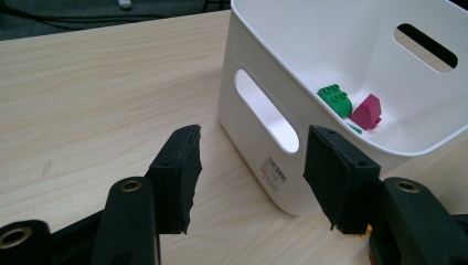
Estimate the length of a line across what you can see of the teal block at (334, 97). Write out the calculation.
Actual size ≈ 5.0 cm
Endpoints: (325, 87), (350, 113)
Size in the image = √((350 - 325)² + (113 - 87)²) = 36 px
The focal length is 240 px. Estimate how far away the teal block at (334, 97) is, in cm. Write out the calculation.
Distance from the camera = focal length × actual size / size in the image = 240 × 5.0 / 36 = 33.3 cm
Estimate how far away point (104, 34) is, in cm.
35.8
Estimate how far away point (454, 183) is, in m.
0.31
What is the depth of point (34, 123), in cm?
26.2
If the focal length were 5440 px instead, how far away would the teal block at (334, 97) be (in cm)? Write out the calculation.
Distance from the camera = focal length × actual size / size in the image = 5440 × 5.0 / 36 = 755.6 cm
